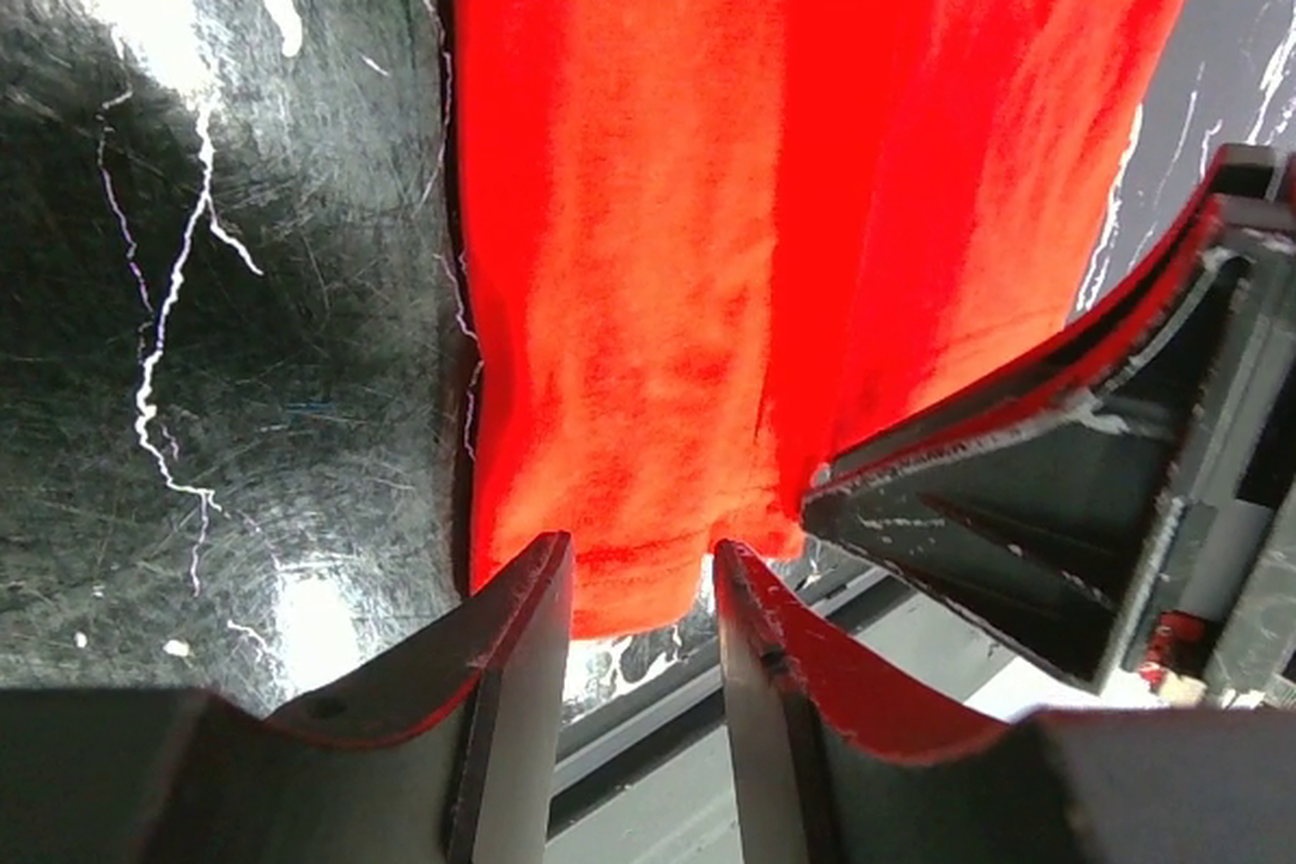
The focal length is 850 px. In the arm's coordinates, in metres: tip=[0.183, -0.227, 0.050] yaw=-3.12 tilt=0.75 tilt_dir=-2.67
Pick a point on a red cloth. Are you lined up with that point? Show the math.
Red cloth: pixel (791, 159)
Spot straight below the gripper: (544, 476)
Error right in the picture: about 0.070 m
Error up in the picture: about 0.050 m
Picture right, in the arm's axes = (cos(yaw), sin(yaw)) = (cos(-3.12), sin(-3.12)) = (-1.000, -0.022)
Picture up, in the arm's axes = (-sin(yaw), cos(yaw)) = (0.022, -1.000)
Move = error right * picture right + error up * picture up = 0.070 * (-1.000, -0.022) + 0.050 * (0.022, -1.000) = (-0.069, -0.052) m
Goal = tip + move = (0.183, -0.227) + (-0.069, -0.052) = (0.114, -0.279) m
Length of the move = sqrt((-0.069)^2 + (-0.052)^2) = 0.086 m
Lined up (within 0.02 m)? 0.086 >= 0.02, so no
